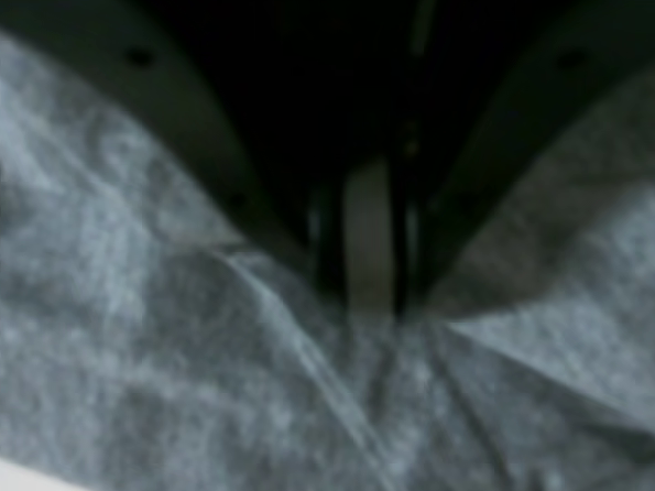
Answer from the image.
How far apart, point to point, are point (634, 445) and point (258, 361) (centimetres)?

roughly 8.8 cm

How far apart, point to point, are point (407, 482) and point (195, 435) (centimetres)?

roughly 5.3 cm

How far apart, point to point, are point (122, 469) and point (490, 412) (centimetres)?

roughly 9.4 cm

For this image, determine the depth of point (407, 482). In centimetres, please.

roughly 13.7 cm

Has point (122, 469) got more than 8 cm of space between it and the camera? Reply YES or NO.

YES

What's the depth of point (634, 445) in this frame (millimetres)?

roughly 133 mm

